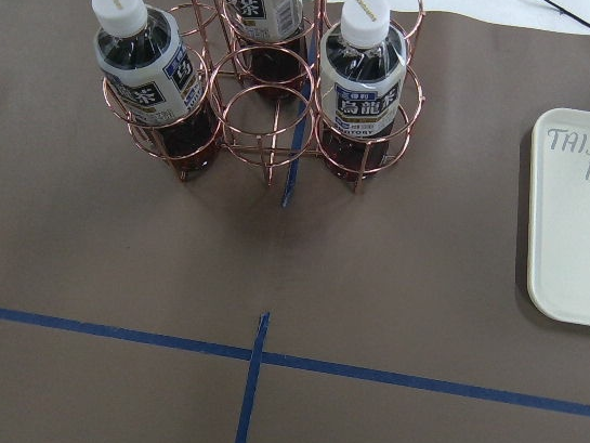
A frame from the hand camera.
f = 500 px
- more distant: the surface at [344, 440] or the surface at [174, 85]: the surface at [344, 440]
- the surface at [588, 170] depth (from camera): 50.2 cm
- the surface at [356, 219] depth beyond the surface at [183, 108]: 9.4 cm
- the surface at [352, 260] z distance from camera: 48.4 cm
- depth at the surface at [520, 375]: 44.4 cm
